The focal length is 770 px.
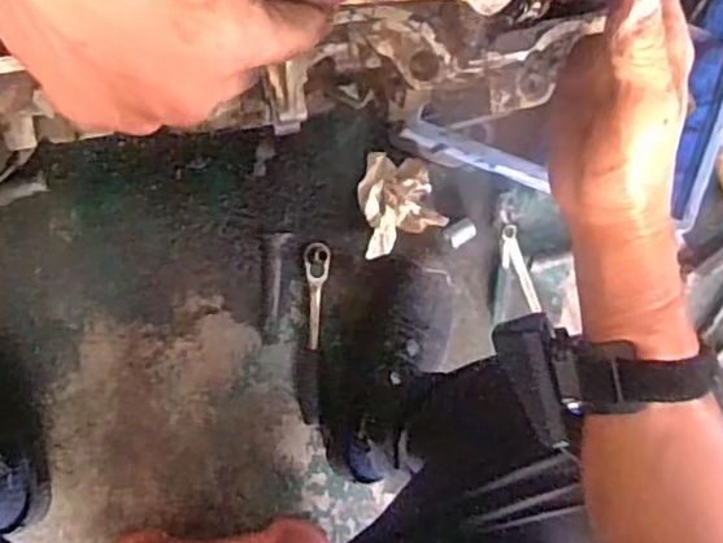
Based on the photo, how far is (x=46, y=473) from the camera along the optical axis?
78.1 centimetres

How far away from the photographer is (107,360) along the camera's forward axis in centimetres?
80.2

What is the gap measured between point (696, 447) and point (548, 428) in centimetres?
7.9

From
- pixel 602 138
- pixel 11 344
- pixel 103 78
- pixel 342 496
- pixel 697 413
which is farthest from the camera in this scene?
pixel 342 496

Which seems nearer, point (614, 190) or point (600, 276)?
point (614, 190)

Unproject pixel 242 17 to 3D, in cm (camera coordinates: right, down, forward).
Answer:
(-3.5, -7.4, 22.3)

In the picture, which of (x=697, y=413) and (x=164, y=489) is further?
(x=164, y=489)

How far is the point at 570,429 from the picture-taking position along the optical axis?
16.88 inches

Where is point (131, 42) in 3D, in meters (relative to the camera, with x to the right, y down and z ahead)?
(-0.066, -0.065, 0.215)

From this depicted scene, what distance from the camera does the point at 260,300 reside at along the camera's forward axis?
32.32 inches

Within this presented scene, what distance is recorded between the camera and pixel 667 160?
346 millimetres

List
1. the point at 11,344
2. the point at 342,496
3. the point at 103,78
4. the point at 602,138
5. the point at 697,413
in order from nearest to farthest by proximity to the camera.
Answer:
the point at 103,78, the point at 602,138, the point at 697,413, the point at 11,344, the point at 342,496

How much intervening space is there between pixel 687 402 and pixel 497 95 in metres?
0.174

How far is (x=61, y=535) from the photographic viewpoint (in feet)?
2.580

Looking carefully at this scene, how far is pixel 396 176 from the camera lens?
0.831 metres

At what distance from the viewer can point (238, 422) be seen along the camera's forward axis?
823 mm

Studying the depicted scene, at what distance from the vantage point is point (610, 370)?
0.385m

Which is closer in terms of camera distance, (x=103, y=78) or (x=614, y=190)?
(x=103, y=78)

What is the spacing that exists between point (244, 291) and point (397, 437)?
246mm

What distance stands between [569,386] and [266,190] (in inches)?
18.77

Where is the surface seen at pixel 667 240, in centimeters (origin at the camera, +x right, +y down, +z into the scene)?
(14.1, -1.4, 36.6)

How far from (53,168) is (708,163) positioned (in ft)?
2.201

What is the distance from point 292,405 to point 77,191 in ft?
1.054
